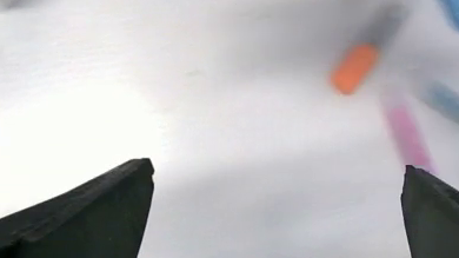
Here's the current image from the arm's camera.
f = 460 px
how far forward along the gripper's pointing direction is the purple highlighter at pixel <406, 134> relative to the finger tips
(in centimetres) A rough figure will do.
17 cm.

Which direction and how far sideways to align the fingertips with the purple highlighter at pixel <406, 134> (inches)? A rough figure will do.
Right by 4 in.

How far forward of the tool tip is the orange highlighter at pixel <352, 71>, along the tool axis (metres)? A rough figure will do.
0.21 m.

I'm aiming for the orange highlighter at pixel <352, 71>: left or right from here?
Right.

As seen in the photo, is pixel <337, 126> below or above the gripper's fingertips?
Above.

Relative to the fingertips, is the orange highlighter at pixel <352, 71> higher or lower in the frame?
Higher.

